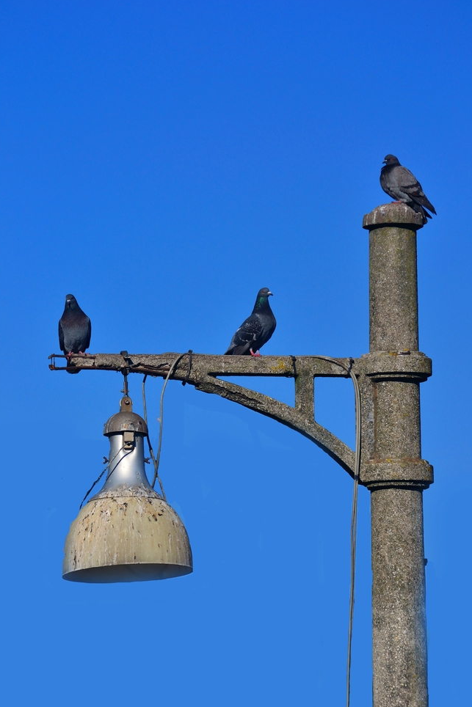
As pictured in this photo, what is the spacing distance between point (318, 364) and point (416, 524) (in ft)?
2.81

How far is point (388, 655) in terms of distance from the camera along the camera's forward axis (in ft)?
26.2

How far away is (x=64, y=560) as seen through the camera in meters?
7.72

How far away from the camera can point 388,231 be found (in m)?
8.89

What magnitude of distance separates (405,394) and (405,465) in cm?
40

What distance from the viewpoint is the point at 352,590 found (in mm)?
7862

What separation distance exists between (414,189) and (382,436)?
2.97 meters

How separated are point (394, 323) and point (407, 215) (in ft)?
1.64

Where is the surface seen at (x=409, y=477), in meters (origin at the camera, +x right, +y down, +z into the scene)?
(0.71, 0.50, 8.20)

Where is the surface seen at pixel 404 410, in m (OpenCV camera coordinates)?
(0.71, 0.24, 8.45)

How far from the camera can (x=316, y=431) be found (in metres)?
8.50

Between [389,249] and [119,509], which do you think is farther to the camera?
[389,249]

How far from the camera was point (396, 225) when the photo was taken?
29.1 ft

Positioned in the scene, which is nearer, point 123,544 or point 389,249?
point 123,544

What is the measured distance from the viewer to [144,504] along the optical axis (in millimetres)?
7597

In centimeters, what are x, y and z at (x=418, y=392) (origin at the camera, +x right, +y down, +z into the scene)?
(78, 16, 865)

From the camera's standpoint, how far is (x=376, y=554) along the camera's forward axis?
8.27 meters

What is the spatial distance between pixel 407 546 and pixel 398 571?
11 cm

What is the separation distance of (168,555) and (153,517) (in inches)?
6.2

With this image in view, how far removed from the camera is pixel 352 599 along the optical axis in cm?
778
